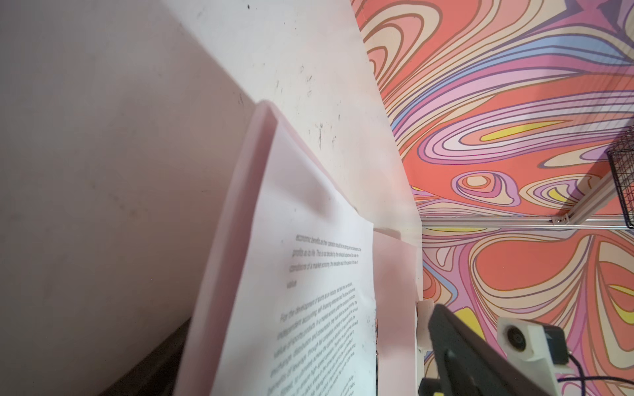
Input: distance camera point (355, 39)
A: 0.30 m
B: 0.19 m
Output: A
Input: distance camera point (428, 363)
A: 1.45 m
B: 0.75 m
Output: B
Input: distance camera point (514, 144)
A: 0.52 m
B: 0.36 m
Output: A
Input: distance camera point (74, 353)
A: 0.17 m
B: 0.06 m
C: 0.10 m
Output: B
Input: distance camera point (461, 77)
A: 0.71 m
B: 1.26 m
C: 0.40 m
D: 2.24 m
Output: C
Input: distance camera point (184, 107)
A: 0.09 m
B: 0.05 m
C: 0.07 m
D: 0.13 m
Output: A
